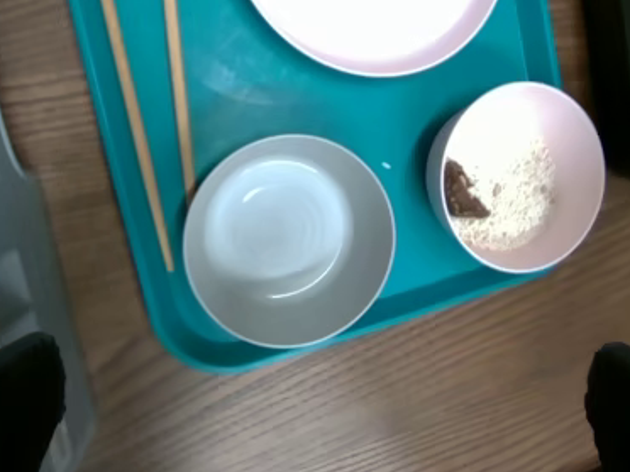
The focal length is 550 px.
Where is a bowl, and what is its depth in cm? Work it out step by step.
Position in the image: (290, 219)
Endpoints: (212, 317), (364, 165)
Size in pixels = sqrt((364 - 212)^2 + (317 - 165)^2) = 215 px
Physical size: about 12.6 cm
Depth = focal length * physical size / size in pixels = 550 * 12.6 / 215 = 32.2 cm
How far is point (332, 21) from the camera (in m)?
0.350
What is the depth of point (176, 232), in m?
0.333
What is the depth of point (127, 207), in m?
0.316
